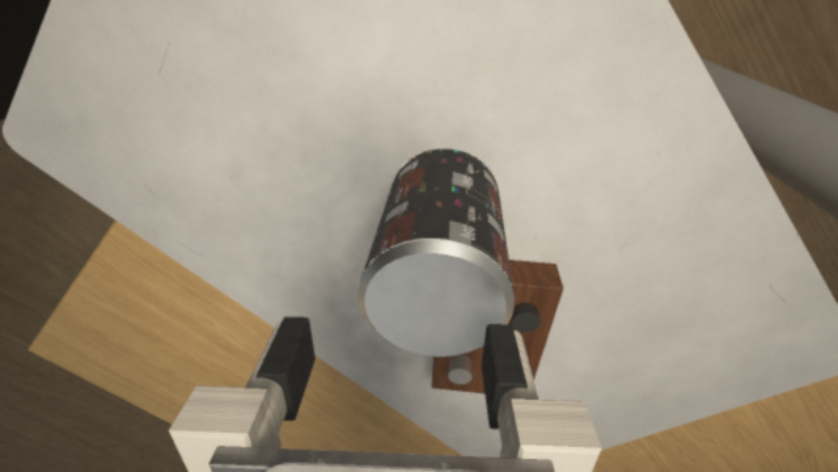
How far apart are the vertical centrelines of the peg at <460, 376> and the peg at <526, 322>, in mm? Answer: Around 75mm.
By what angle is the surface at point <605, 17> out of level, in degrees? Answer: Around 0 degrees.
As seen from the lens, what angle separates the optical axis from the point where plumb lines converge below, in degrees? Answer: Around 35 degrees.
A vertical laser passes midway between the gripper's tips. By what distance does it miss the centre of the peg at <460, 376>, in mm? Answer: Around 146mm.
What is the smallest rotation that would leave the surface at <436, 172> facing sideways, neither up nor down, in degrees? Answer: Around 0 degrees.
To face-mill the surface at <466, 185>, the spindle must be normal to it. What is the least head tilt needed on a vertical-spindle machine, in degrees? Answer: Around 90 degrees.
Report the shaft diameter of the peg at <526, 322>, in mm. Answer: Around 20mm.
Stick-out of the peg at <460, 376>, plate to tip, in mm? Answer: Around 15mm.
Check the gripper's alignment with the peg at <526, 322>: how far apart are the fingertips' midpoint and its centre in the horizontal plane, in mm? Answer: Around 112mm.
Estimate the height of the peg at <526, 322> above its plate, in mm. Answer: Around 10mm.
